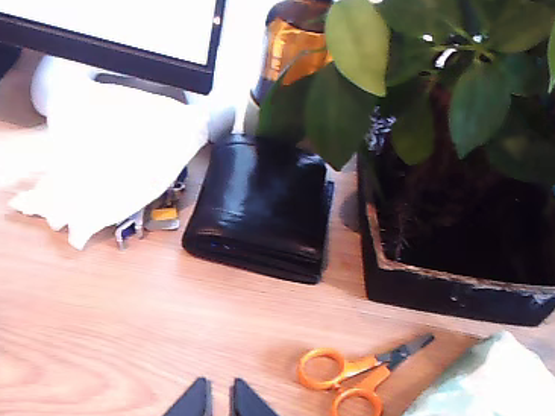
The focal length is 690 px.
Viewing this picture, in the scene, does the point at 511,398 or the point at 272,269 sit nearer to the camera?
the point at 511,398

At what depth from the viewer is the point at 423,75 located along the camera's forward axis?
1.258ft

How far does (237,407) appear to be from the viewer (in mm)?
114

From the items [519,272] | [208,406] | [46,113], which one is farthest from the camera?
[46,113]

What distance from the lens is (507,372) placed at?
420 millimetres

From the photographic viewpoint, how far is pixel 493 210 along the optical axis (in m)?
0.51

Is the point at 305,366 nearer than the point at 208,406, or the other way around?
the point at 208,406

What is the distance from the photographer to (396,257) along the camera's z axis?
1.526 feet

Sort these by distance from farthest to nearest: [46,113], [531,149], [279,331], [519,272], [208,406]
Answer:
[46,113], [519,272], [279,331], [531,149], [208,406]

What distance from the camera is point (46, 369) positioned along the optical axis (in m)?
0.38

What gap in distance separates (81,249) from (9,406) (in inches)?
4.62

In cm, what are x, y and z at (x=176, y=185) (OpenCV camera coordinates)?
(-7.1, -1.6, 48.5)

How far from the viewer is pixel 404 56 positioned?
0.36m

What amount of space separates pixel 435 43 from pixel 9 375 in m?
0.29

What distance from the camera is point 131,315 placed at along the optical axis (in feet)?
1.37

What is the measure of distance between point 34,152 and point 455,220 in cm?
31.0

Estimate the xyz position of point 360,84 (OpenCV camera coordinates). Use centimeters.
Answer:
(4.2, -6.4, 36.7)

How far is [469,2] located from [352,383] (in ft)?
0.71

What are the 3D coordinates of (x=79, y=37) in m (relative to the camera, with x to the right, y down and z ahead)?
(-0.114, -0.099, 0.396)

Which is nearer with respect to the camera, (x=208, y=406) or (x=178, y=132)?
(x=208, y=406)

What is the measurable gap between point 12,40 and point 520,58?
278mm

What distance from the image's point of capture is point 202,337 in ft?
1.37
